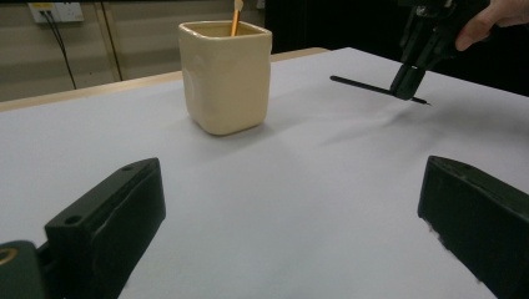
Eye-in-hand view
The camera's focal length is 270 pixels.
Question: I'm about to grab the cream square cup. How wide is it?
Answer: around 9.4 centimetres

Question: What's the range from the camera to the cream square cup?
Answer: around 25.9 centimetres

